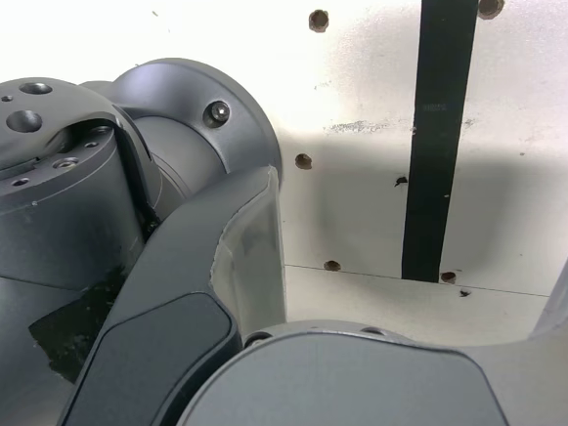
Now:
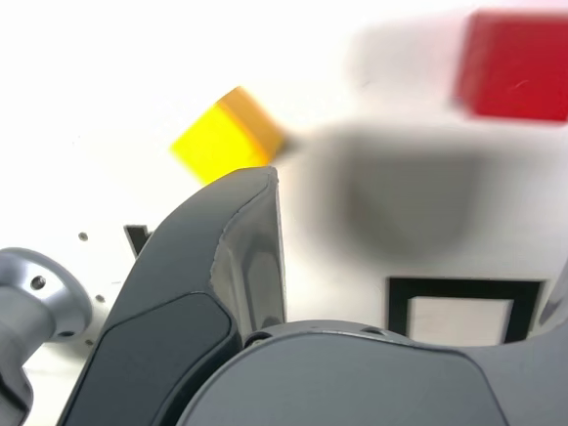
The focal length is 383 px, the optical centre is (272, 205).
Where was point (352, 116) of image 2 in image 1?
out of view
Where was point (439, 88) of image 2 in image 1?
out of view
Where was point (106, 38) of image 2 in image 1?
out of view
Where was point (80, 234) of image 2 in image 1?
[314, 16]
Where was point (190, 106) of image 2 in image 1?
out of view
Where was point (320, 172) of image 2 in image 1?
out of view
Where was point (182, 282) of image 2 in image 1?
on the gripper
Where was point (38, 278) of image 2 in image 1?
[215, 108]
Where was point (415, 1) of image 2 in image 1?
out of view
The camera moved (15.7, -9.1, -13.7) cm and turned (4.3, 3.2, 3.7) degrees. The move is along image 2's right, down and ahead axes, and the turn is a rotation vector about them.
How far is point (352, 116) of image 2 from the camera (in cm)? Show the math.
In image 1: out of view, so can't triangulate
Estimated depth ≈ 21.3 cm
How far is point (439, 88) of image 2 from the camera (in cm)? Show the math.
In image 1: out of view, so can't triangulate
Estimated depth ≈ 19.7 cm
